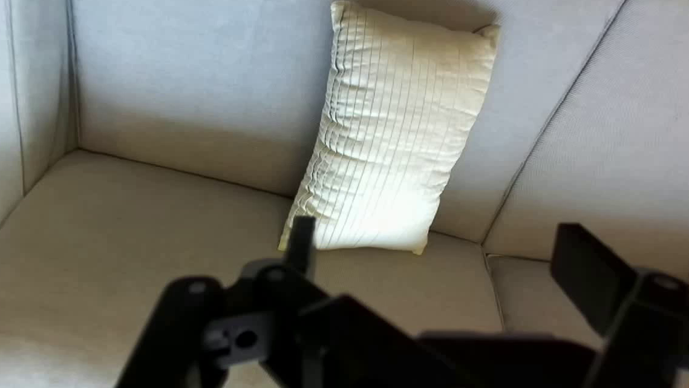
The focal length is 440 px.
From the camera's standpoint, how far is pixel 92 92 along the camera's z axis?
0.766m

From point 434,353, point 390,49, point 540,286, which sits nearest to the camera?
point 434,353

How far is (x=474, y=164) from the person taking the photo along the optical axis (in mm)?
857

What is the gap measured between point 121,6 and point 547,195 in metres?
0.840

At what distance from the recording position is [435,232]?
3.071 ft

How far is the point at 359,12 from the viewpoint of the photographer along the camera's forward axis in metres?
0.659

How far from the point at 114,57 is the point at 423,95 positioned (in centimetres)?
50.9

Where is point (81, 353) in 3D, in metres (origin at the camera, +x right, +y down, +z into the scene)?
(-0.328, 0.199, 0.552)

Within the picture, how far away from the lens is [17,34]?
0.614 m

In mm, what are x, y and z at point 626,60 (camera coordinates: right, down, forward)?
(482, -229, 764)

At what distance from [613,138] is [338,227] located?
21.60 inches

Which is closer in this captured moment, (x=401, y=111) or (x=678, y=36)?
(x=401, y=111)

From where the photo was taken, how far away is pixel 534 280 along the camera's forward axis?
0.920 metres

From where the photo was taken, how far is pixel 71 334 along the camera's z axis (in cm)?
56.2

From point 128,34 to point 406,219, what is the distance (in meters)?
0.546

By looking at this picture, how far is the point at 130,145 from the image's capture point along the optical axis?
2.686 feet

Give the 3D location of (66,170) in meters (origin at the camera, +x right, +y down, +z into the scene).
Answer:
(-0.493, -0.042, 0.787)

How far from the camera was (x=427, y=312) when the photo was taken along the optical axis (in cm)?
75.2

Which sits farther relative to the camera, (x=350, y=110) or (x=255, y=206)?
(x=255, y=206)

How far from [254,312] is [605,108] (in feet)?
2.867

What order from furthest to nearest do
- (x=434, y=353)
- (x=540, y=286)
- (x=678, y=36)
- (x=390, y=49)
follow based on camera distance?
(x=540, y=286) → (x=678, y=36) → (x=390, y=49) → (x=434, y=353)

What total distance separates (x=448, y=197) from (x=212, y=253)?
0.466m

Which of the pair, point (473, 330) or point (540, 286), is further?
point (540, 286)
